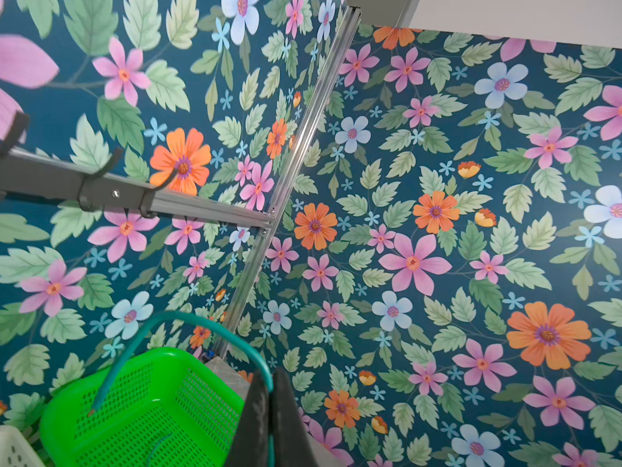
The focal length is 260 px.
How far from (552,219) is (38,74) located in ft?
2.696

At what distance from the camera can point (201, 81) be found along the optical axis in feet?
1.215

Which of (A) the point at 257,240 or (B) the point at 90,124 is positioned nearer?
(B) the point at 90,124

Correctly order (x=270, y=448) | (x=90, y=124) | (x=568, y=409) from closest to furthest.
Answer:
1. (x=270, y=448)
2. (x=90, y=124)
3. (x=568, y=409)

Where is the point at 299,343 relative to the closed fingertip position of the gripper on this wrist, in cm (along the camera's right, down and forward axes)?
(-2.5, 23.8, 63.5)

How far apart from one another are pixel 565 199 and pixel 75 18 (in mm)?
808

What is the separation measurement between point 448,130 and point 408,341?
46.6 cm

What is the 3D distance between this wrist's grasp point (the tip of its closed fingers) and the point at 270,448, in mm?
29

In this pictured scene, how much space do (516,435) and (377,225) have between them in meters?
0.483

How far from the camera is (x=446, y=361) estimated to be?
24.80 inches

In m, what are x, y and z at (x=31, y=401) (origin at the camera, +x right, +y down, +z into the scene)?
(-0.398, 0.226, 0.317)

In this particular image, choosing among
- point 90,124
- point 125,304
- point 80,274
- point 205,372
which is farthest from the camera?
point 205,372

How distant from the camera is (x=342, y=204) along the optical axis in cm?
70.8

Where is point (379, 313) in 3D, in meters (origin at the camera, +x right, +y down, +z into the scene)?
(0.162, 0.185, 0.673)

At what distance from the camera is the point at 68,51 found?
0.725 ft

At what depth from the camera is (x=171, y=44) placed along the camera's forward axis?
30.8 cm

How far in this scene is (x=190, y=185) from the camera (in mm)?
432

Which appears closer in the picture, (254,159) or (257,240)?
(254,159)

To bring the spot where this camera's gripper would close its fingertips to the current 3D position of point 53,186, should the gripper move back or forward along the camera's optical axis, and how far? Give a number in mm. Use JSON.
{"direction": "forward", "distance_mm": 131}

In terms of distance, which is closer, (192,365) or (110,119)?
(110,119)

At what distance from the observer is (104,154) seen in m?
0.286

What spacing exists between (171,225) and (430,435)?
0.706 metres

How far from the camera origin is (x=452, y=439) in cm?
62.1

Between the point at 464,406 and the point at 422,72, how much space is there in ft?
2.345

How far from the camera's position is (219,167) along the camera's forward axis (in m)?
0.482

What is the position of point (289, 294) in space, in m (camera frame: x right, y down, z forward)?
(-0.068, 0.163, 0.741)

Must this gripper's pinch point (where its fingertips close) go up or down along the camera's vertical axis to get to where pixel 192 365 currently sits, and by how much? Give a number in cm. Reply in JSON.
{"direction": "down", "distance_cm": 20.5}
